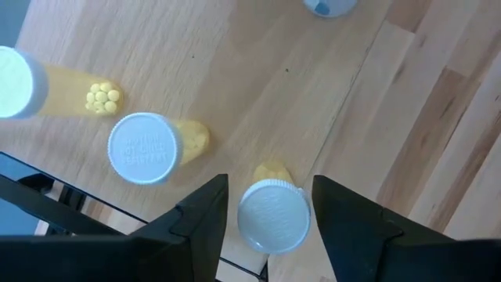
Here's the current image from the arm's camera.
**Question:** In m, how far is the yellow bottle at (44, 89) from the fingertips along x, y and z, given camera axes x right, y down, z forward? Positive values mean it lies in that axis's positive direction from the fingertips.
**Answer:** (-0.090, -0.040, -0.013)

